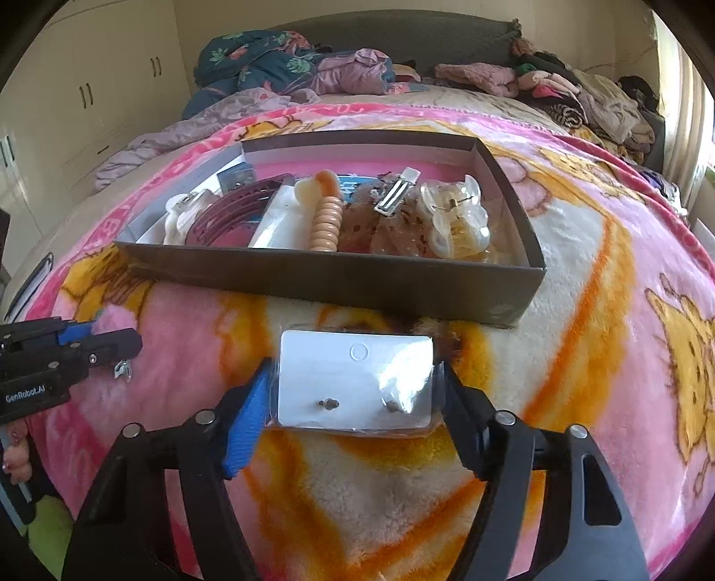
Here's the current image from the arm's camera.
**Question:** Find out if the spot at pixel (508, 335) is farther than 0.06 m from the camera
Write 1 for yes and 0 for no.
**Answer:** 1

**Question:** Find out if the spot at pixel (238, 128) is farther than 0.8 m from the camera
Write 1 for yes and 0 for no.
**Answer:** 0

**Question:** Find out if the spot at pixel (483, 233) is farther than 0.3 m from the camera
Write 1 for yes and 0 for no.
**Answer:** 0

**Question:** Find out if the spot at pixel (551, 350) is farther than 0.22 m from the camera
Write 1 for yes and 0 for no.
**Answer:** 0

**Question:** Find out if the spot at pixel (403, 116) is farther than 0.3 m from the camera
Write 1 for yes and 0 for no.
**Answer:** 1

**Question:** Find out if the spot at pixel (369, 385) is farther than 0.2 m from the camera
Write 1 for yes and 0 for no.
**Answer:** 0

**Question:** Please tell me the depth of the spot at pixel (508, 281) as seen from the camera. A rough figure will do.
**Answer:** About 0.11 m.

